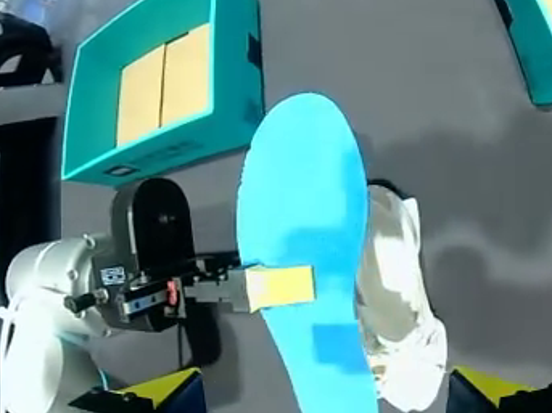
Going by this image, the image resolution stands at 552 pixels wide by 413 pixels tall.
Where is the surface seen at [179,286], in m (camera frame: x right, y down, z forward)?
(-0.066, 0.052, 0.219)

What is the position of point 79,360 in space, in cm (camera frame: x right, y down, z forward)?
(-20.8, 14.7, 28.3)

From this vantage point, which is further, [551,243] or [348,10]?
[348,10]

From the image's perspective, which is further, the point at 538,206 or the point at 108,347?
the point at 108,347

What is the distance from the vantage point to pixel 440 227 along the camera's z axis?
401mm

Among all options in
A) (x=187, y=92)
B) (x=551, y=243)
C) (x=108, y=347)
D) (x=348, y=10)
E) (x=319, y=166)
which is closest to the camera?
(x=319, y=166)

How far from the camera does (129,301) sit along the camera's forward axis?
18.5cm

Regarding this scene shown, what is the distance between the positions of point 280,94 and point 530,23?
0.375 meters

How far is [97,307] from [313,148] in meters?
0.211

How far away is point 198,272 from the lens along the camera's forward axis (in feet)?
0.789

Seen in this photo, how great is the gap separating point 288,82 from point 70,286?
0.419 metres

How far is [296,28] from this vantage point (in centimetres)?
52.0

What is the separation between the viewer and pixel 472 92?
393 millimetres

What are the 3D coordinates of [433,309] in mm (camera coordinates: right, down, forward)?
(202, 131, 393)

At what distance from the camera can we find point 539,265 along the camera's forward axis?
1.098 ft

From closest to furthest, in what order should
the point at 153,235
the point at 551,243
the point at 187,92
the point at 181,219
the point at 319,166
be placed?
the point at 319,166 → the point at 153,235 → the point at 181,219 → the point at 551,243 → the point at 187,92

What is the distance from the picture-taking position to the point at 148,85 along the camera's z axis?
654 millimetres

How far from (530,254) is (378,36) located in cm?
38.0

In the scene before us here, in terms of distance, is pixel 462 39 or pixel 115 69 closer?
pixel 462 39

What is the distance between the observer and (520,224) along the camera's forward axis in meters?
0.352

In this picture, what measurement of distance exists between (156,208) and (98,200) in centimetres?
56.6

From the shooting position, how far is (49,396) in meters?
0.227
